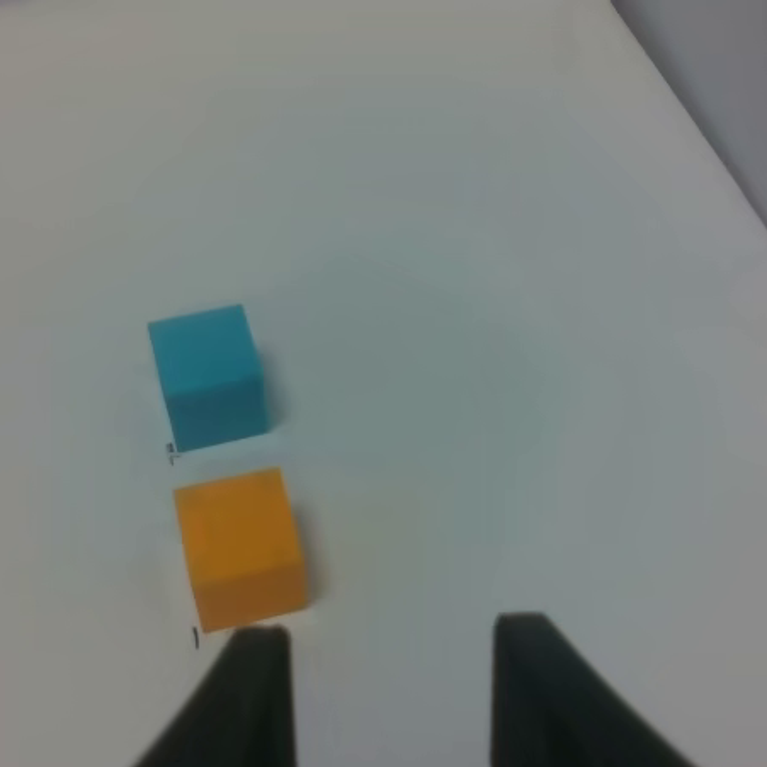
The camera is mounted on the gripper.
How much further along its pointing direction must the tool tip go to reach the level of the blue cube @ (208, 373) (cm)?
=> Around 29.3 cm
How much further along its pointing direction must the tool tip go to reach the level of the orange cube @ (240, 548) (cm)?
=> Around 22.2 cm
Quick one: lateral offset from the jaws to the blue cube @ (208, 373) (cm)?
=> 5.0 cm left
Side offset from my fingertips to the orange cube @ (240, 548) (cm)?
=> 3.4 cm left
